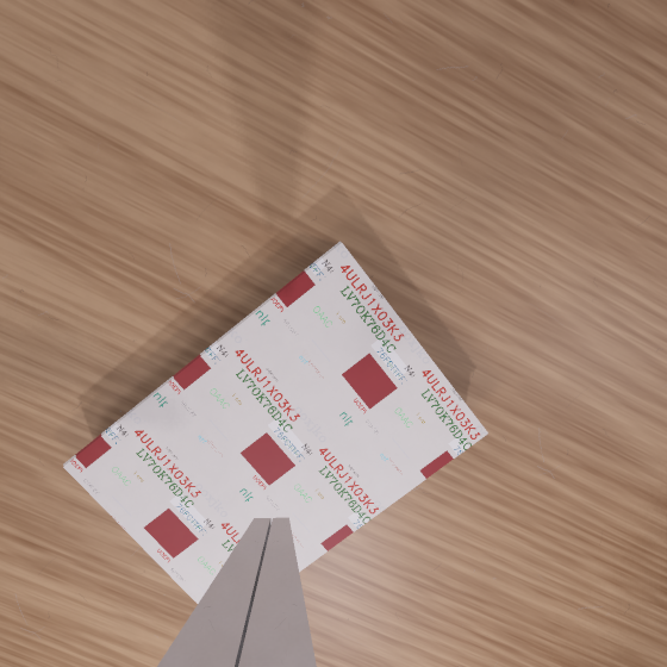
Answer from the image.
Input: Relative to the gripper, how far over to the left or right is the point at (587,341)? Roughly is fine.
Output: 0.17 m right.
Input: what sideways move puts the gripper in line with the point at (267,86)? Roughly is fine.
Output: 0.01 m left.
Input: How far would my fingertips travel in a straight line to get to the book? Roughly is fine.
Output: About 0.08 m.
Input: Determine the lateral and vertical displacement of the end effector required to align it with the point at (644,64) in the tool frame. Roughly is fine.
Output: 0.18 m right, 0.19 m up.
Input: Is the point at (267,86) still farther away than 0.13 m along the line the tool tip is pointing?
Output: Nope.
Input: Ignoring left-right and up-down, how far ahead of the fingers along the gripper's axis is the point at (587,341)? Roughly is fine.
Output: About 0.10 m.
